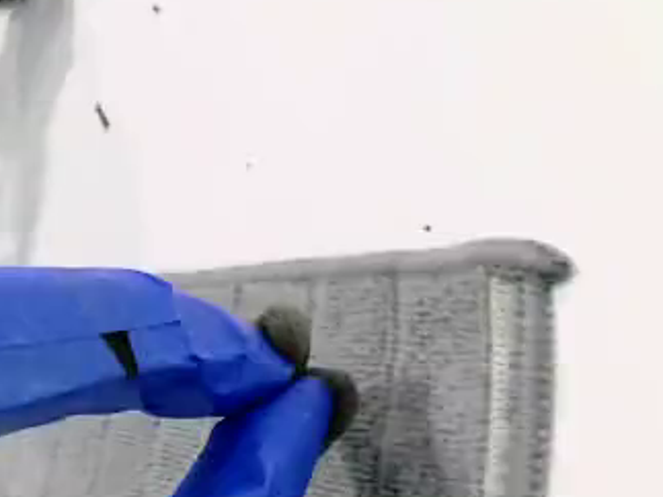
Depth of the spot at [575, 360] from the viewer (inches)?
5.0 in.

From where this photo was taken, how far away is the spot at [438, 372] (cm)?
14.4 cm.

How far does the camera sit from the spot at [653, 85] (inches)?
4.9 in.

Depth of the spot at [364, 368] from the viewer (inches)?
6.1 in.

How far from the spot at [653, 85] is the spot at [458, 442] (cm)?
5.8 cm.

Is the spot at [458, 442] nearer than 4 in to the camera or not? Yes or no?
No.

